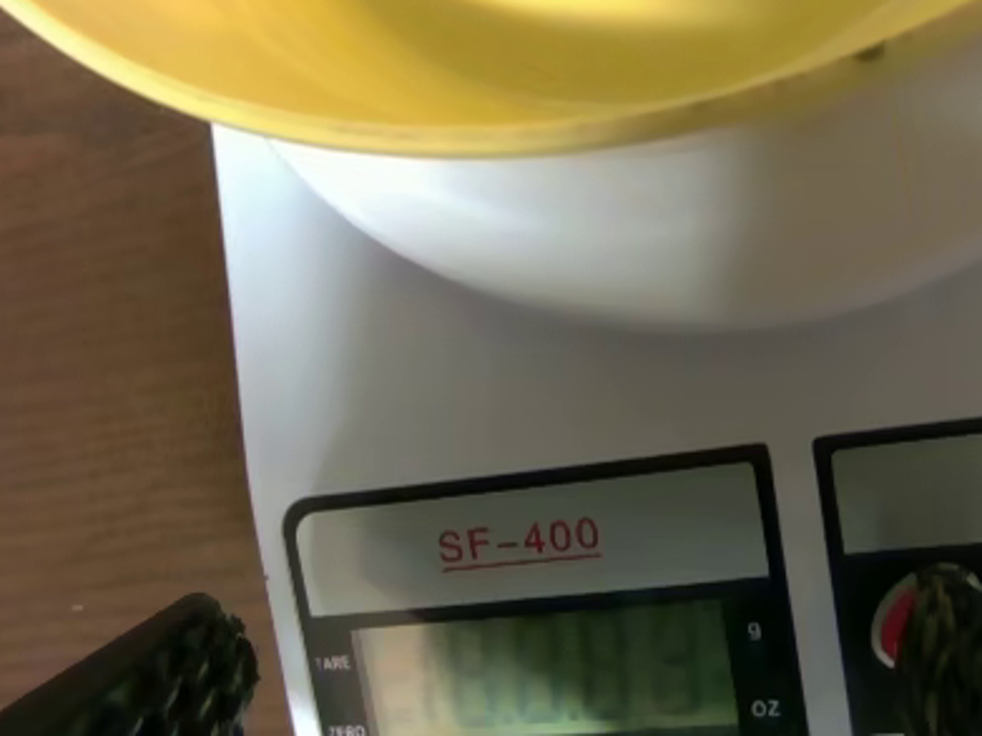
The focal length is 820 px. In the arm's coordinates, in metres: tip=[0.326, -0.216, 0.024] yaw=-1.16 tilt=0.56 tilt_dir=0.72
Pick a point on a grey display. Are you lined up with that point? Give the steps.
Grey display: at (553, 669)
Spot straight below the gripper: (583, 612)
Error right in the picture ≈ -0.005 m
Error up in the picture ≈ -0.009 m
Picture right, in the arm's axes = (cos(yaw), sin(yaw)) = (cos(-1.16), sin(-1.16)) = (0.399, -0.917)
Picture up, in the arm's axes = (-sin(yaw), cos(yaw)) = (0.917, 0.399)
Move = error right * picture right + error up * picture up = -0.005 * (0.399, -0.917) + (-0.009) * (0.917, 0.399) = (-0.010, 0.001) m
New position = tip + move = (0.326, -0.216) + (-0.010, 0.001) = (0.316, -0.215) m
Length of the move = sqrt((-0.010)^2 + 0.001^2) = 0.010 m
Lined up (within 0.02 m)? 0.010 < 0.02, so yes
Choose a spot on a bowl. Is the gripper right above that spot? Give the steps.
Bowl: at (440, 23)
Spot straight below the gripper: (583, 612)
Error right in the picture ≈ -0.015 m
Error up in the picture ≈ 0.071 m
Picture right, in the arm's axes = (cos(yaw), sin(yaw)) = (cos(-1.16), sin(-1.16)) = (0.399, -0.917)
Picture up, in the arm's axes = (-sin(yaw), cos(yaw)) = (0.917, 0.399)
Move = error right * picture right + error up * picture up = -0.015 * (0.399, -0.917) + 0.071 * (0.917, 0.399) = (0.059, 0.042) m
New position = tip + move = (0.326, -0.216) + (0.059, 0.042) = (0.385, -0.174) m
Length of the move = sqrt(0.059^2 + 0.042^2) = 0.072 m
Lined up (within 0.02 m)? 0.072 >= 0.02, so no
